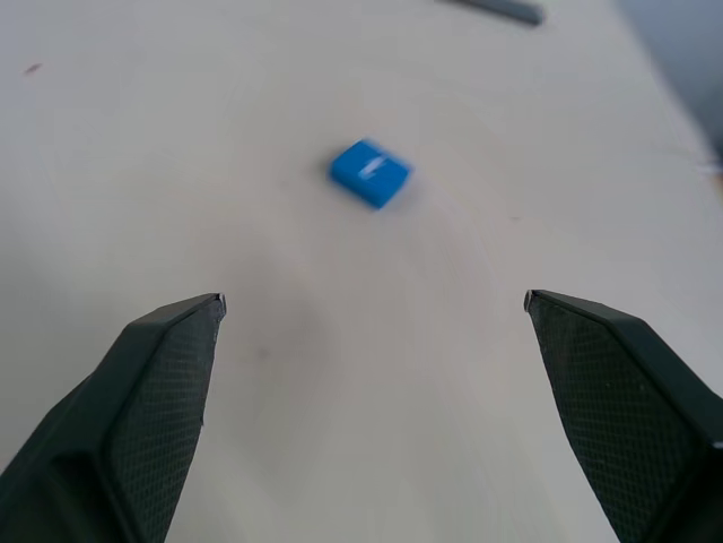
The distance between the lens and the surface at [386, 143] is 0.23 m.
The distance between the lens and the surface at [571, 310] is 0.08 m.
The distance between the lens and the surface at [410, 518] is 0.13 m.
The distance between the lens and the surface at [131, 339] is 0.07 m.
The distance between the lens and the surface at [681, 379] is 0.06 m.
The distance between the lens and the surface at [572, 436] is 0.08 m.
